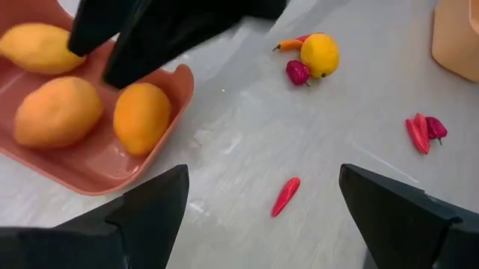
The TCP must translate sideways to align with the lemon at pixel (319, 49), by 99 mm right.
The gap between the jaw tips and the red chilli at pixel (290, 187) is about 195 mm.
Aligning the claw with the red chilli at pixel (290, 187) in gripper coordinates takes 48 mm right and 103 mm down.
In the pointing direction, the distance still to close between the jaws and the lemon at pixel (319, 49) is 263 mm.
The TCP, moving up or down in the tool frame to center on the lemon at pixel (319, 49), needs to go 55 mm up.
